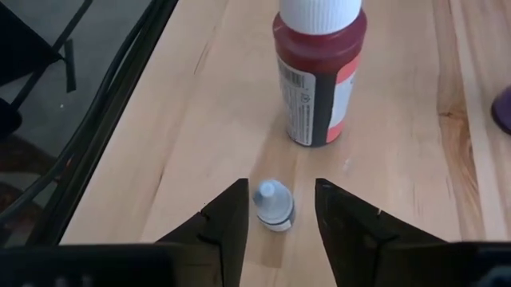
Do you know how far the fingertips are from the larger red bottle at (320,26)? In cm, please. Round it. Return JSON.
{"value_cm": 6}
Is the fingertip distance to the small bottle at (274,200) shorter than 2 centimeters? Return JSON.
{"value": true}
